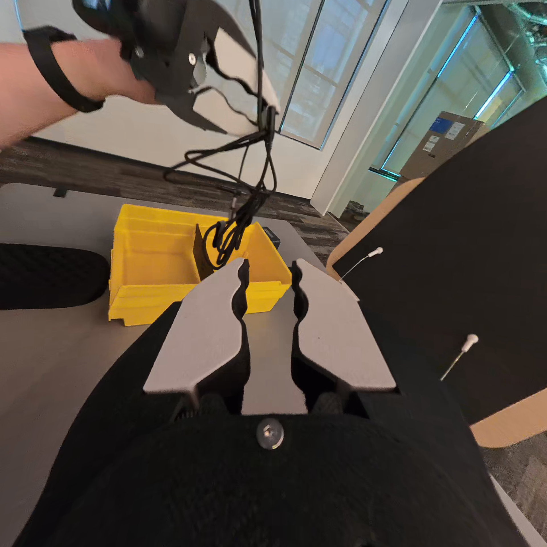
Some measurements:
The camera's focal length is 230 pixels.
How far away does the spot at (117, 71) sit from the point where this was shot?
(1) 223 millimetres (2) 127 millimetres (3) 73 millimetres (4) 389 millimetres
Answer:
1
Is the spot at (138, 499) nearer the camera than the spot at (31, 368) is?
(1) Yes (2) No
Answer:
1
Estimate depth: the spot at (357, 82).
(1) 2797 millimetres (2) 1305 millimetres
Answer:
1
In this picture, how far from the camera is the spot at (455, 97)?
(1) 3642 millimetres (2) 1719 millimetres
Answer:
1
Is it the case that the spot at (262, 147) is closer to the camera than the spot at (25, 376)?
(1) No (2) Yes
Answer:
1
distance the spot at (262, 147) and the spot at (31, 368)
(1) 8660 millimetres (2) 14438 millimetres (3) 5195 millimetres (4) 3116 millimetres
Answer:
4
